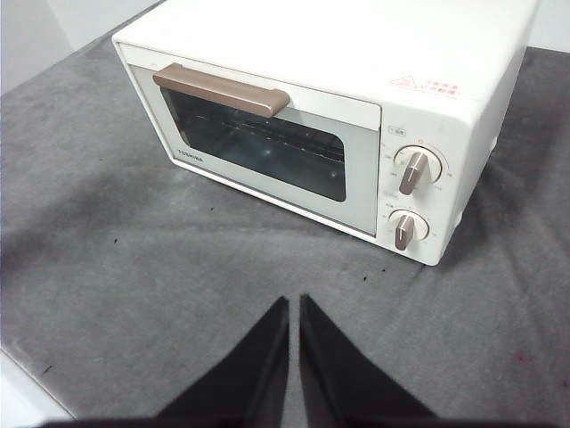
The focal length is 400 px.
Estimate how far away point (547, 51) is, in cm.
63.6
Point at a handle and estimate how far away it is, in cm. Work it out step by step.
Location: (250, 98)
Edges: (217, 103), (223, 78)
Apparent size = √((223 − 217)² + (103 − 78)²) = 26 px
Physical size ≈ 2.3 cm
Distance = focal length × physical size ÷ apparent size = 400 × 2.3 ÷ 26 = 35.4 cm
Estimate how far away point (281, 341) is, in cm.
9.6
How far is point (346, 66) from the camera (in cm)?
32.0
